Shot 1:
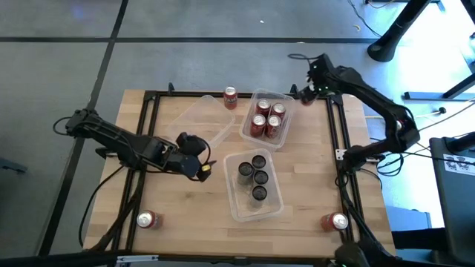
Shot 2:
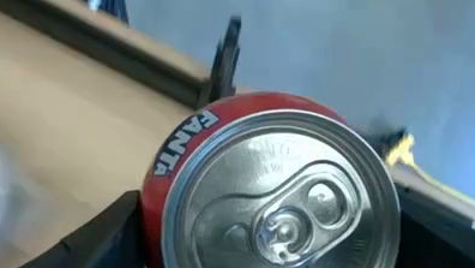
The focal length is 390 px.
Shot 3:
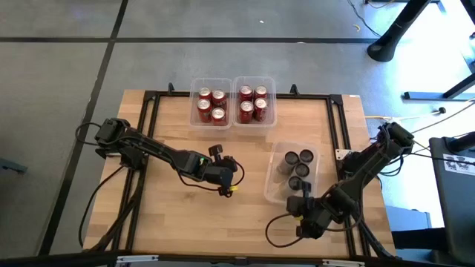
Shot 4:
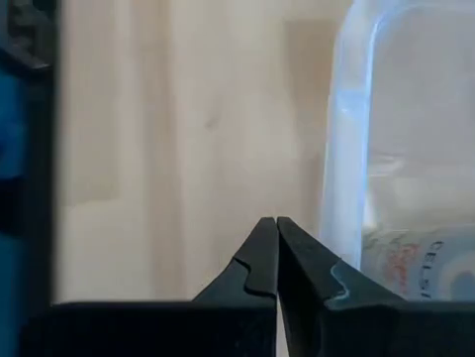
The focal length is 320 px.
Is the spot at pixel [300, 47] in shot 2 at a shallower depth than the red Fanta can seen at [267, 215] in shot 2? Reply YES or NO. NO
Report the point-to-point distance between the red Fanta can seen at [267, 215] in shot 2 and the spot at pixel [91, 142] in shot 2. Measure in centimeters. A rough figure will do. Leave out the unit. 23
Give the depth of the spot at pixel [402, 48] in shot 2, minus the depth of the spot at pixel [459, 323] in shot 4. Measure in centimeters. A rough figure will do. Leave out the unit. 125
